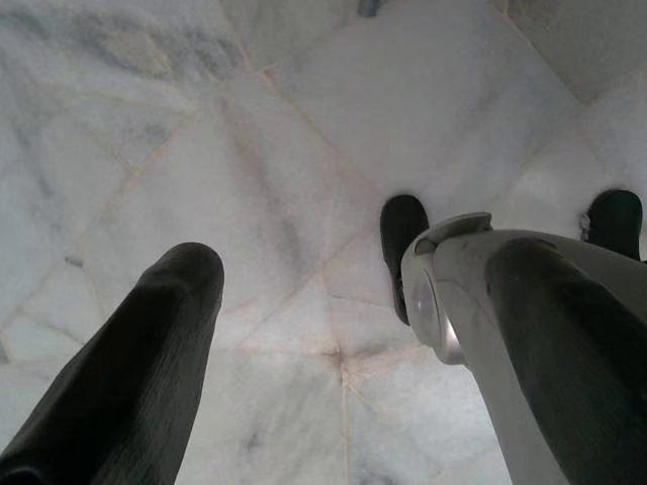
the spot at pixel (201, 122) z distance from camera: 589 millimetres
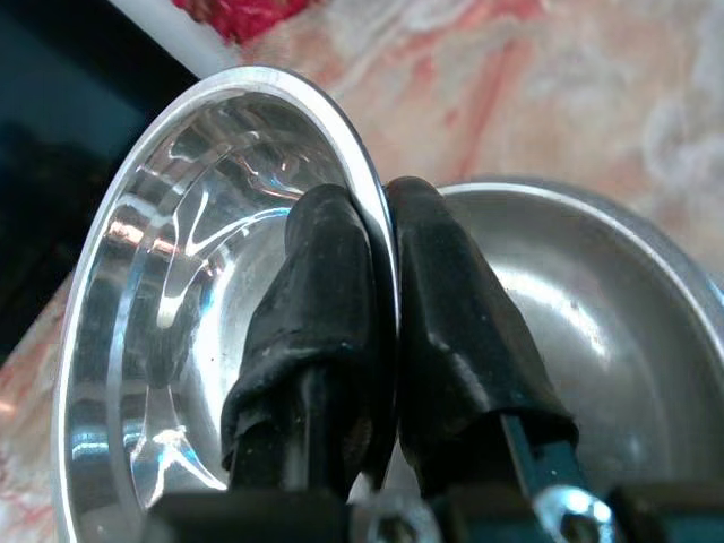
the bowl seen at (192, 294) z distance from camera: 172 millimetres
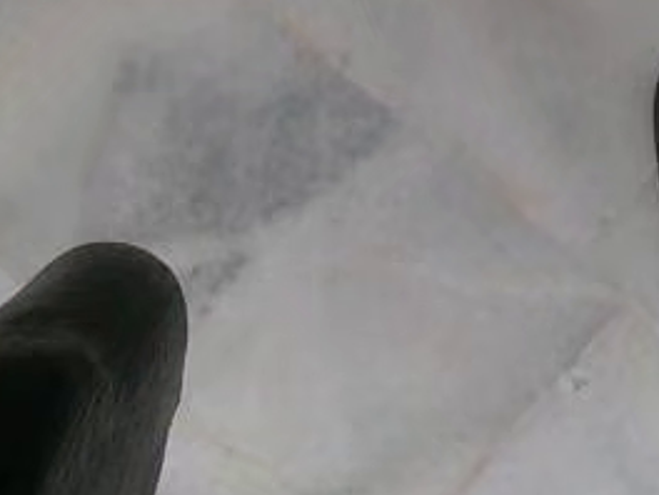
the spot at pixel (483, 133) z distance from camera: 597 millimetres
